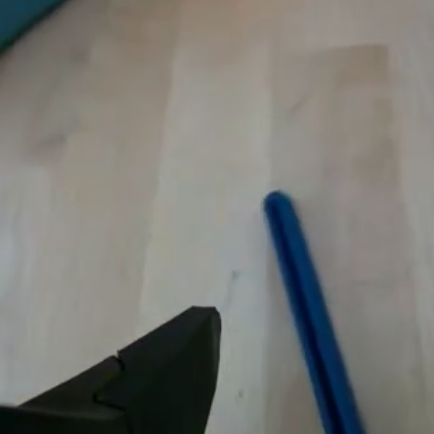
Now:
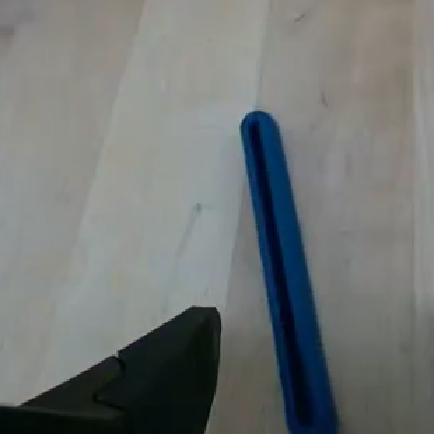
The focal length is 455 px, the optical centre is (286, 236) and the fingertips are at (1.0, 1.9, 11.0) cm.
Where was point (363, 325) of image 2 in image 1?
[379, 356]
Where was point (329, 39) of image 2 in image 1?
[323, 123]
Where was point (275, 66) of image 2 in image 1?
[281, 151]
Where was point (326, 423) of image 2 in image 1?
out of view
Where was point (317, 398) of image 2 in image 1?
[346, 416]
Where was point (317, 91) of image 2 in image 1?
[318, 167]
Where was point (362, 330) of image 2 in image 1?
[380, 360]
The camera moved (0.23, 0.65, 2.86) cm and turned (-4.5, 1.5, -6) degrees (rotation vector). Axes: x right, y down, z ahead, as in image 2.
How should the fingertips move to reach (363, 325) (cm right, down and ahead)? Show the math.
In image 1: (379, 356)
Lens distortion: small
With the camera's turn undone = (379, 356) rotated by (4.5, -1.5, 6) degrees = (354, 326)
Disparity in x = 354 − 363 = -9 px, too small to triangulate
Depth ≈ 11.0 cm
Right of the camera = (x − centre x) × depth ÷ focal length = (363 − 286) × 11.0 ÷ 455 = 1.9 cm
Down from the camera = (y − centre y) × depth ÷ focal length = (325 − 236) × 11.0 ÷ 455 = 2.2 cm
Offset = (right, down, depth) − fingertips = (1.9, 2.2, 11.0) − (1.0, 1.9, 11.0) = (0.9, 0.3, 0.0) cm
Is that point where the fingertips would close? yes
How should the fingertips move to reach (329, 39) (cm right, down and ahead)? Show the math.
In image 1: (323, 123)
Lens distortion: small
With the camera's turn undone = (323, 123) rotated by (4.5, -1.5, 6) degrees = (325, 89)
Disparity in y = 89 − 39 = 50 px
Pixels from centre = 89 − 236 = -147 px
Depth = (focal length × move down − pixels from centre × move ahead) ÷ disparity = (455 × 0.65 − (-147) × 2.86) ÷ 50 = (295.75 − (-420.42)) ÷ 50 = 716.17 ÷ 50 = 14.3 cm
Right of the camera = (x − centre x) × depth ÷ focal length = (329 − 286) × 14.3 ÷ 455 = 1.4 cm
Down from the camera = (y − centre y) × depth ÷ focal length = (39 − 236) × 14.3 ÷ 455 = -6.2 cm
Offset = (right, down, depth) − fingertips = (1.4, -6.2, 14.3) − (1.0, 1.9, 11.0) = (0.4, -8.1, 3.3) cm
Is that point where the fingertips would close? no
